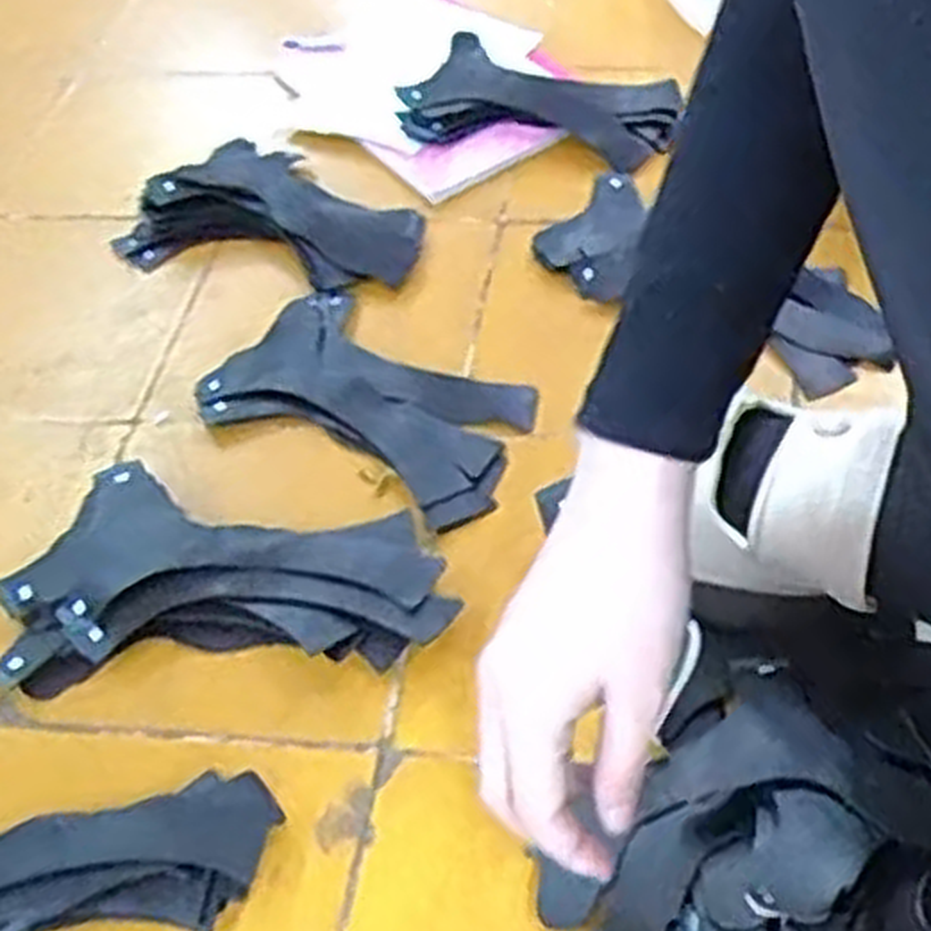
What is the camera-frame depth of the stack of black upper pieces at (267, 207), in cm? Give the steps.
Edge pixels: (139, 199), (424, 233)
Physical size parallel to the image plane ≈ 20.0 cm
Apparent size = √((424 - 139)² + (233 - 199)²) = 287 px
Focal length ≈ 1160 px
Depth = focal length × physical size / apparent size = 1160 × 20.0 / 287 = 80.8 cm
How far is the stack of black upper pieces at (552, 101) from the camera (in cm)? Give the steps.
Edge pixels: (397, 88), (675, 129)
Physical size parallel to the image plane ≈ 21.3 cm
Apparent size = √((675 - 397)² + (129 - 88)²) = 281 px
Depth = focal length × physical size / apparent size = 1160 × 21.3 / 281 = 87.9 cm
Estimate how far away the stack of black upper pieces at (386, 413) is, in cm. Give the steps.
Edge pixels: (204, 375), (492, 511)
Physical size parallel to the image plane ≈ 19.2 cm
Apparent size = √((492 - 204)² + (511 - 375)²) = 318 px
Depth = focal length × physical size / apparent size = 1160 × 19.2 / 318 = 70.0 cm
